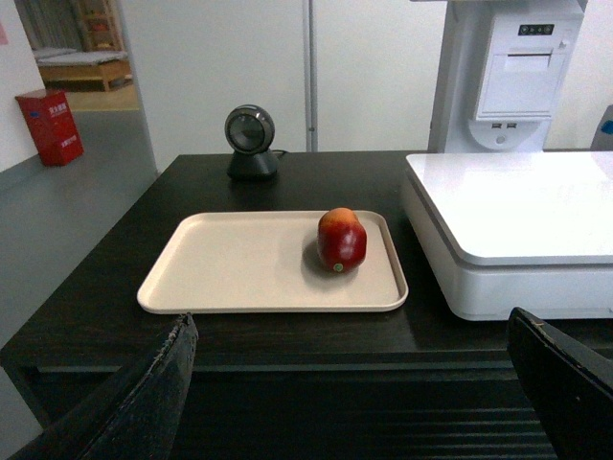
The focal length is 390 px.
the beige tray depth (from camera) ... 49.5cm
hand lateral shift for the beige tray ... 12.2cm to the left
